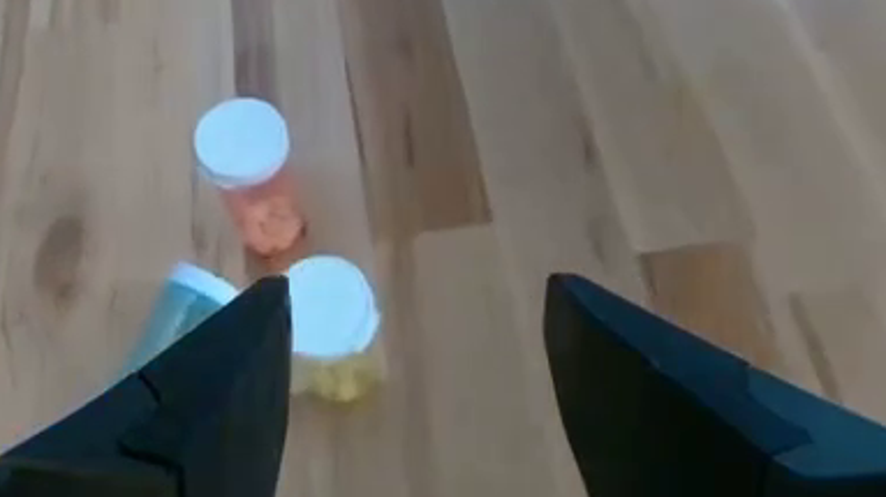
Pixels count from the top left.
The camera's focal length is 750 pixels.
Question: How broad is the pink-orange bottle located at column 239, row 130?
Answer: 2.1 centimeters.

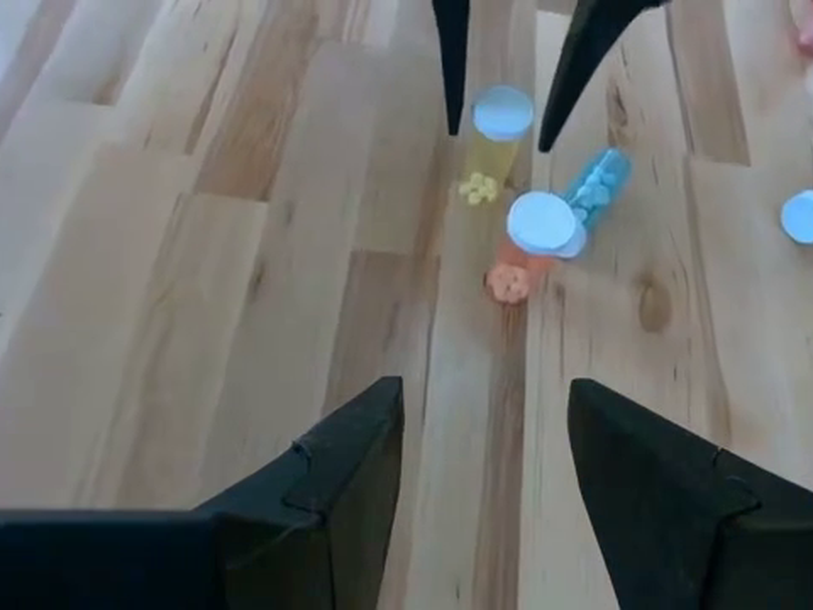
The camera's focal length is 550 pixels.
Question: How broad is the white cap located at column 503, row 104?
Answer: 2.5 centimeters.

